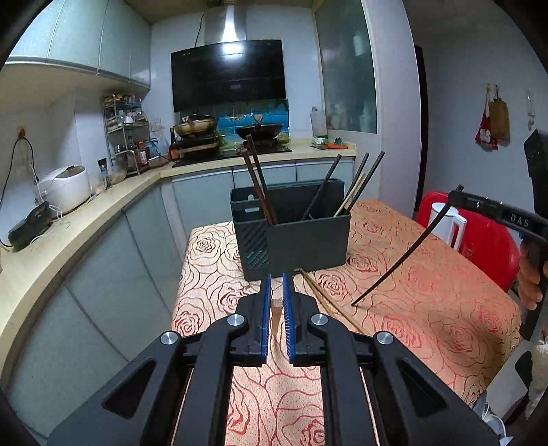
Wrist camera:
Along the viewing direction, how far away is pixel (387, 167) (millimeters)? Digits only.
972

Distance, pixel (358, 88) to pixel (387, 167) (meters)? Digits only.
0.51

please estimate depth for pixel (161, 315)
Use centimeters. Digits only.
88

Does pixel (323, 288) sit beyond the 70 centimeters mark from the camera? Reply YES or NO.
NO

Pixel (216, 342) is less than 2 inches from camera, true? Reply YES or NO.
NO

